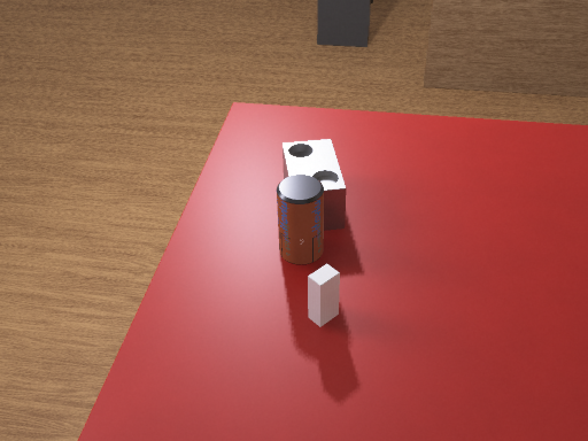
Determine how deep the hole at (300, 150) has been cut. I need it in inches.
roughly 0.6 in
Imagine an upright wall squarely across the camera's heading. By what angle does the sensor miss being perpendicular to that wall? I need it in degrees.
roughly 50°
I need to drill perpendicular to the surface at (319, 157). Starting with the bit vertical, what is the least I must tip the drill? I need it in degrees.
roughly 0°
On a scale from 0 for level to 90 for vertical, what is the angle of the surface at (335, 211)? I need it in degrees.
roughly 90°
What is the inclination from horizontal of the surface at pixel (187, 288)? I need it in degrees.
roughly 0°
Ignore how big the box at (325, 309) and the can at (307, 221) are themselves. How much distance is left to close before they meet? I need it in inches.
roughly 3.2 in
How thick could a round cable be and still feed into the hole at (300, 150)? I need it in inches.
roughly 1.6 in
